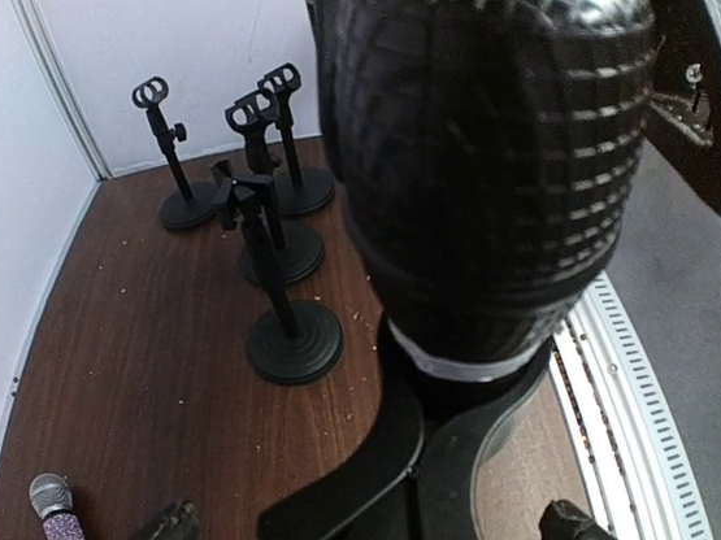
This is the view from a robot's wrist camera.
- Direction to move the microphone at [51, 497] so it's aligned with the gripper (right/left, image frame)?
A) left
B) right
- B
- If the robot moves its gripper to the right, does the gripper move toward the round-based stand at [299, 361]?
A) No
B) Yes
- A
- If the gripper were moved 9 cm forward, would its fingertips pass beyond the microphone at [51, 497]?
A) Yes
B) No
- B
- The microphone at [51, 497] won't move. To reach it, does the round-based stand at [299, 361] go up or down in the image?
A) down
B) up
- A
